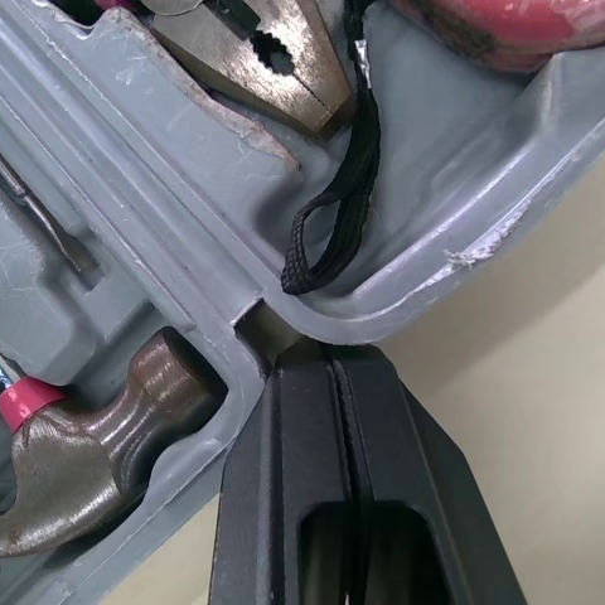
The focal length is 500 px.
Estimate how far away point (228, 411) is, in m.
0.09
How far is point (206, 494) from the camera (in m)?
0.09
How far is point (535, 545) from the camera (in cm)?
9.3
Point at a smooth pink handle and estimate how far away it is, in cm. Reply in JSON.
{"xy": [27, 396], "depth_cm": 10.4}
